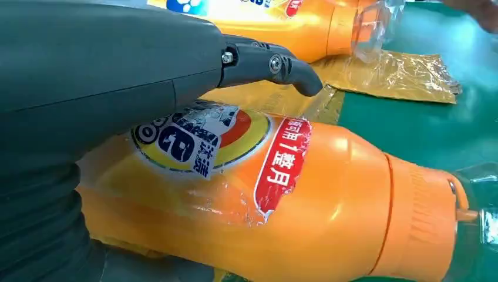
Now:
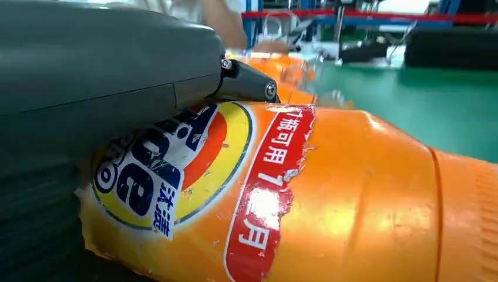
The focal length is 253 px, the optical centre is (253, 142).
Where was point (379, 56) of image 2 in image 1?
out of view
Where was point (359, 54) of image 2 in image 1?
out of view
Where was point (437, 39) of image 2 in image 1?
out of view
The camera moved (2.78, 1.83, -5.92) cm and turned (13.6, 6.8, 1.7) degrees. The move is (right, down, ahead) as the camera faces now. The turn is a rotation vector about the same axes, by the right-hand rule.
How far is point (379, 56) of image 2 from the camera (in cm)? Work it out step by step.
Match in image 1: out of view, so can't triangulate
Depth ≈ 71.0 cm
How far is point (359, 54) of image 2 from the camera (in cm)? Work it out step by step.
Match in image 1: out of view, so can't triangulate
Depth ≈ 71.5 cm
